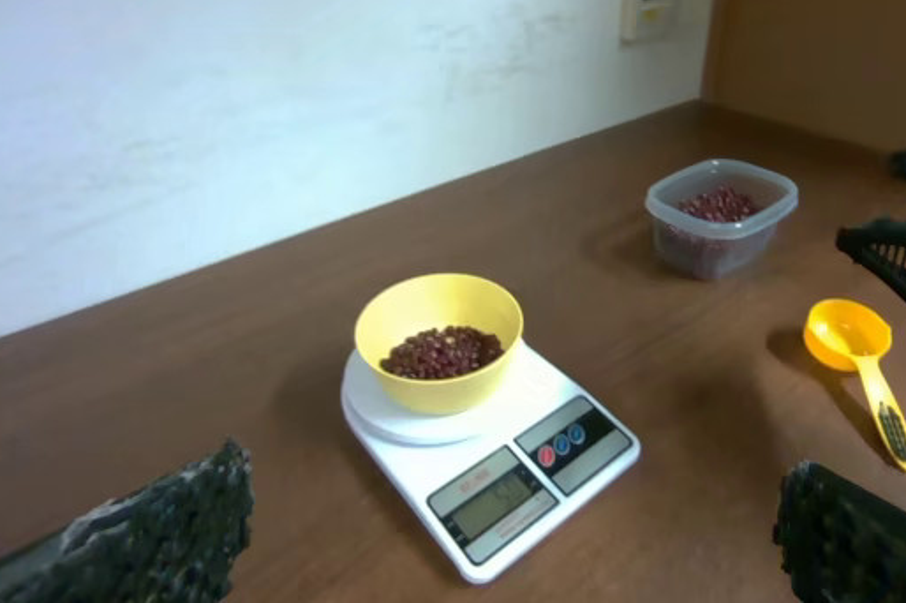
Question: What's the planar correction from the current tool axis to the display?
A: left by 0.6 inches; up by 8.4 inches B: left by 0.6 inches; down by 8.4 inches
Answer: B

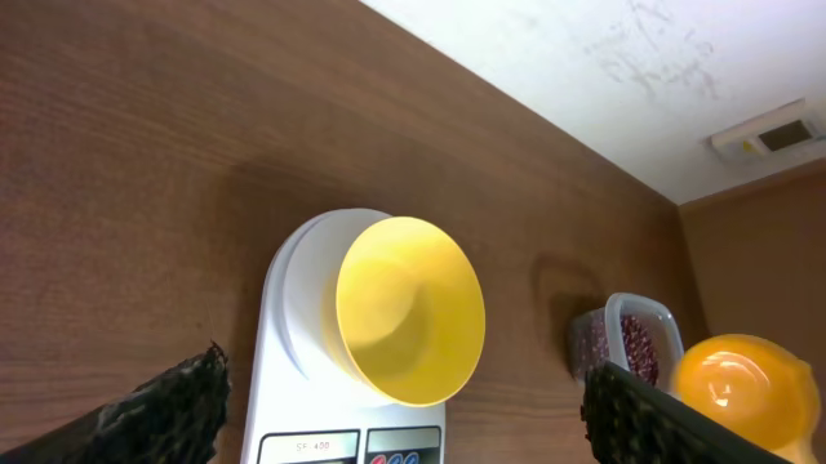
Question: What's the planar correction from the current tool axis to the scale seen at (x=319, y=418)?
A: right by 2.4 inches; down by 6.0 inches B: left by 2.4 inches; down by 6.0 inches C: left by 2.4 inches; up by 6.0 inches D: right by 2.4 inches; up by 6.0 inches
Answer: B

